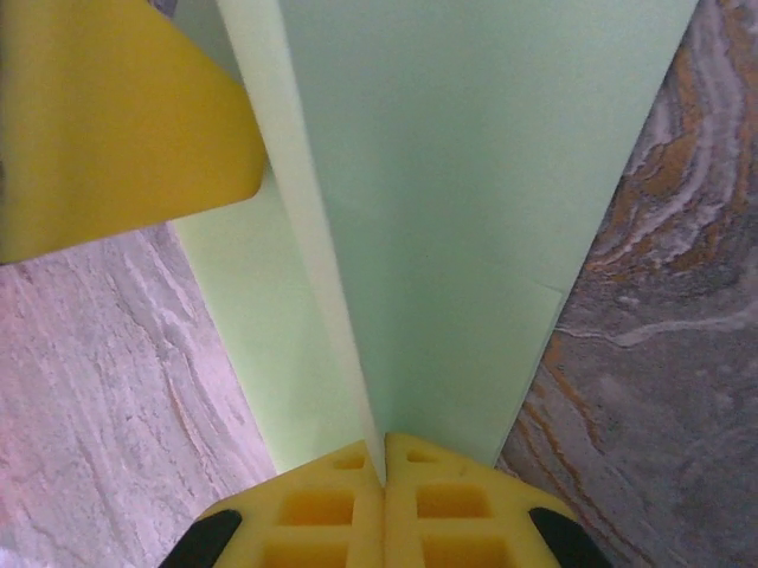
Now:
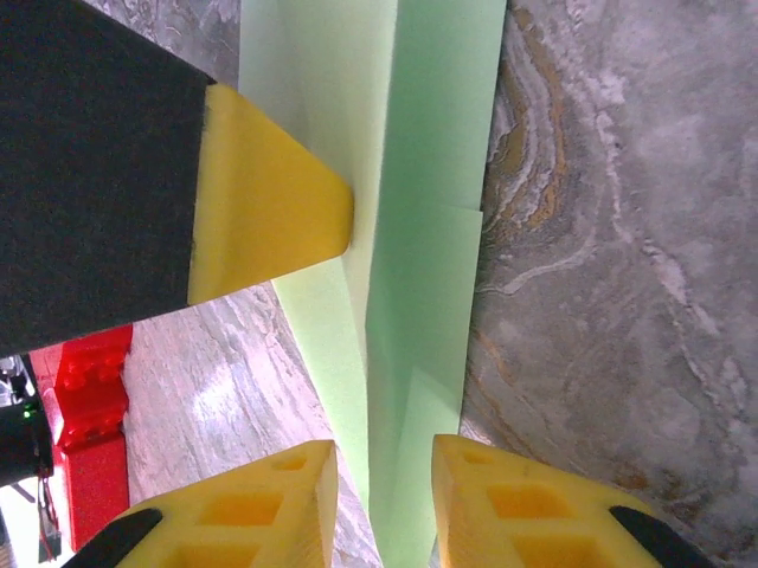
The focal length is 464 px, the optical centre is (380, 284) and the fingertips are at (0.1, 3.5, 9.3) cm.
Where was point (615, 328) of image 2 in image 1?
out of view
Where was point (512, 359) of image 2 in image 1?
[611, 423]
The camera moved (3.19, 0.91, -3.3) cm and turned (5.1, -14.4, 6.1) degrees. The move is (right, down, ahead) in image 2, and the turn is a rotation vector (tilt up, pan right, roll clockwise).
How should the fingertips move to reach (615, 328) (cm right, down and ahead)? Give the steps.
Same point in image 1: out of view, so can't triangulate
Depth by eye ~ 8.2 cm
Right of the camera = (x - centre x) * depth / focal length = (615 - 380) * 8.2 / 464 = 4.2 cm
Down from the camera = (y - centre y) * depth / focal length = (328 - 284) * 8.2 / 464 = 0.8 cm
From the fingertips = (right, down, depth) - fingertips = (4.2, 0.8, 8.2) - (0.1, 3.5, 9.3) = (4.1, -2.7, -1.1) cm
Would the fingertips close on that exact spot? no
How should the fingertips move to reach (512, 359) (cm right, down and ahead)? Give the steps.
Same point in image 1: (611, 423)
Lens distortion: small
Without the rotation = (611, 423) rotated by (-5.1, 14.4, -6.1) degrees = (814, 463)
Shift in x = 814 - 512 = 302 px
Pixels from centre = 814 - 380 = 434 px
Depth = (focal length * move right - pixels from centre * move ahead) / shift = (464 * 3.19 - 434 * (-3.3)) / 302 = (1480.16 - (-1432.2)) / 302 = 2912.36 / 302 = 9.6 cm
Right of the camera = (x - centre x) * depth / focal length = (512 - 380) * 9.6 / 464 = 2.7 cm
Down from the camera = (y - centre y) * depth / focal length = (359 - 284) * 9.6 / 464 = 1.6 cm
From the fingertips = (right, down, depth) - fingertips = (2.7, 1.6, 9.6) - (0.1, 3.5, 9.3) = (2.6, -1.9, 0.3) cm
Would the fingertips close on that exact spot? maybe
